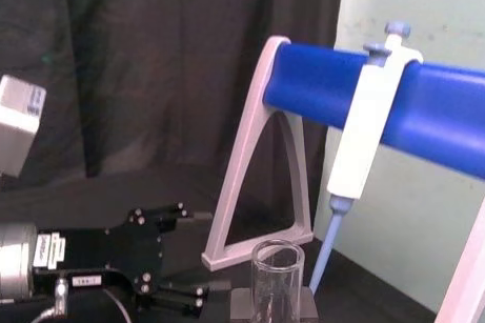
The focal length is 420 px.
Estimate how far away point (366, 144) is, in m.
0.321
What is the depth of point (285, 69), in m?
0.438
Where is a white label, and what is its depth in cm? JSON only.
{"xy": [41, 259], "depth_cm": 30.5}
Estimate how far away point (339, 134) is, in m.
0.851
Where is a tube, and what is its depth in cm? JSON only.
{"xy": [277, 259], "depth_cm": 14.5}
